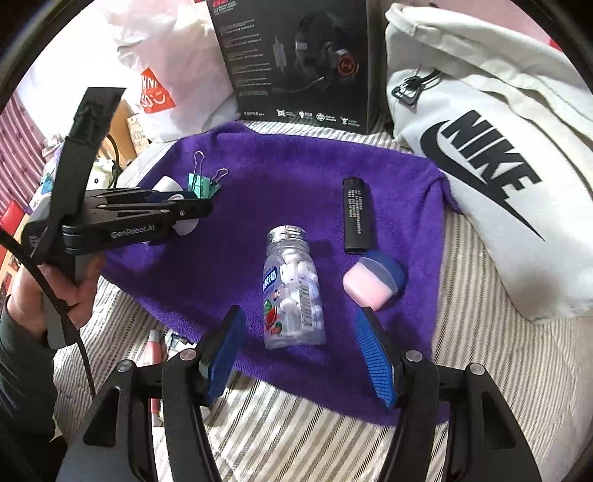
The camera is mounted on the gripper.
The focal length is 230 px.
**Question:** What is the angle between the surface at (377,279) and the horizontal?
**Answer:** 11°

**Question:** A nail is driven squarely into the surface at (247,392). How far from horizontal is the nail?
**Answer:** 90°

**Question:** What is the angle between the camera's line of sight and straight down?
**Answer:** 32°

